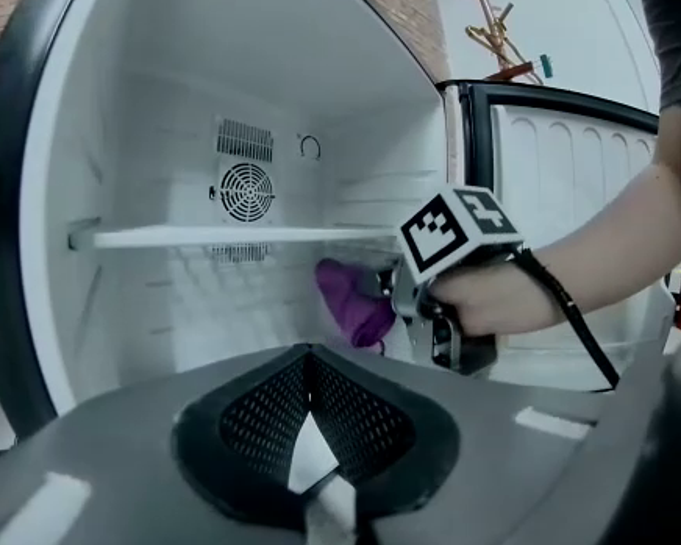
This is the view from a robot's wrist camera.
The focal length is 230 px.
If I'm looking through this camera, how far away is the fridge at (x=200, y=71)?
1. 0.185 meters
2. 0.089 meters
1. 0.185 meters
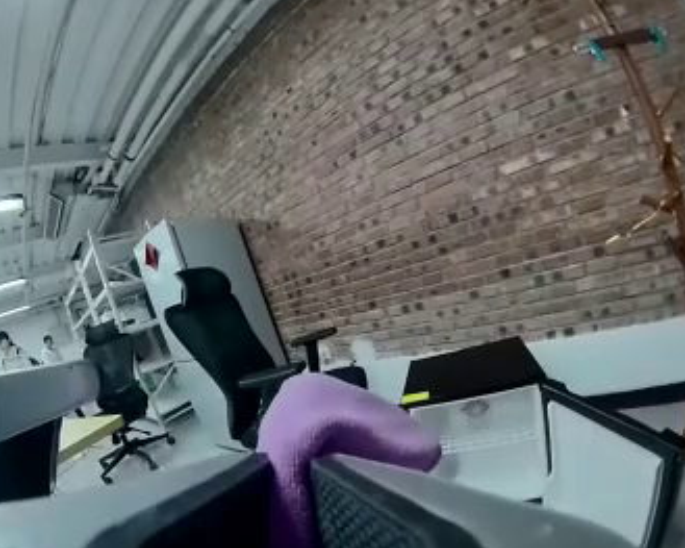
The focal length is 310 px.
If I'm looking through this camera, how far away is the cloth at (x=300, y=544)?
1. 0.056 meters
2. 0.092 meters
2. 0.092 meters
